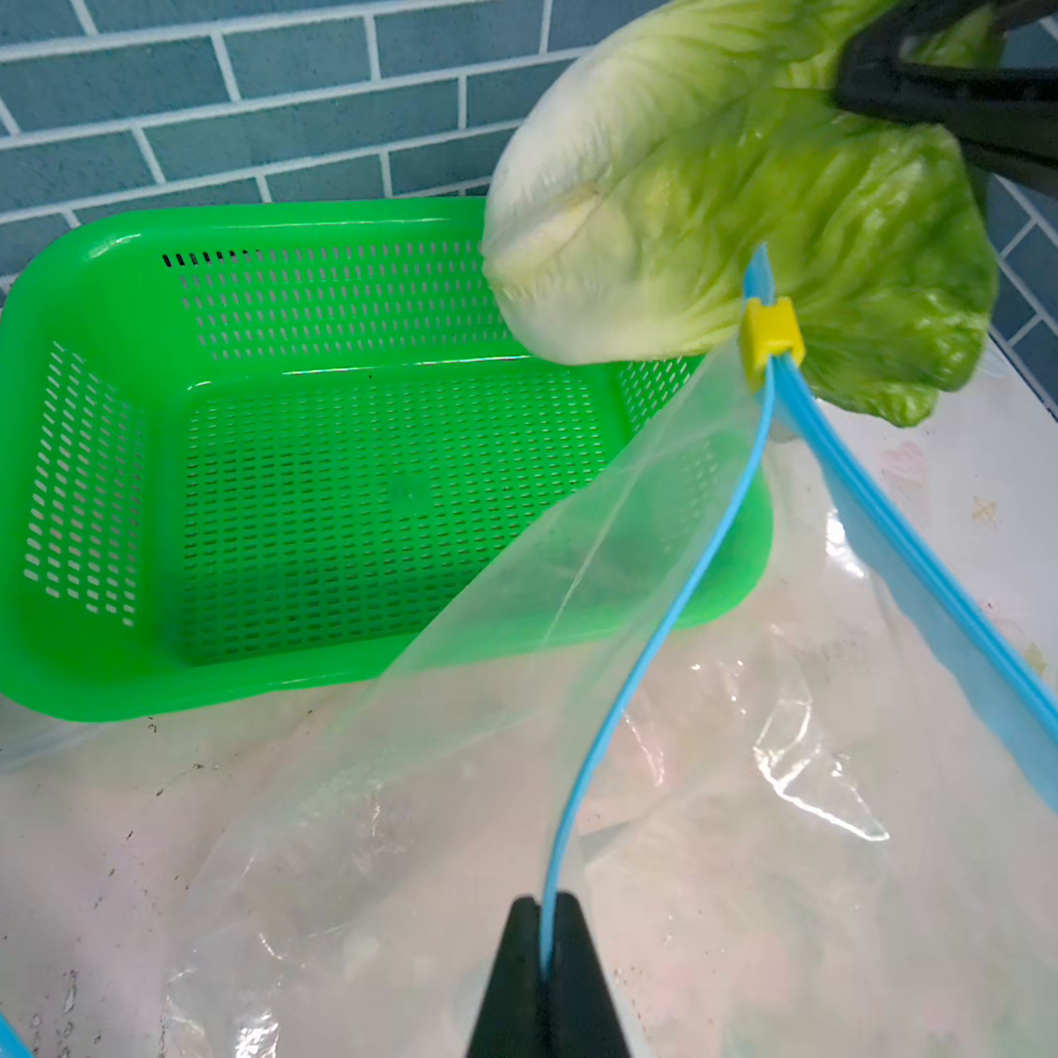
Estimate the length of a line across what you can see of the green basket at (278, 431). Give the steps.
Real size: about 25.2 cm
Opposite edges: (308, 204), (338, 681)
Size in the image = sqrt((338 - 308)^2 + (681 - 204)^2) = 478 px
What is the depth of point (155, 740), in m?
0.322
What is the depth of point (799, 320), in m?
0.183
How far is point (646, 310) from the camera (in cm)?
20.0
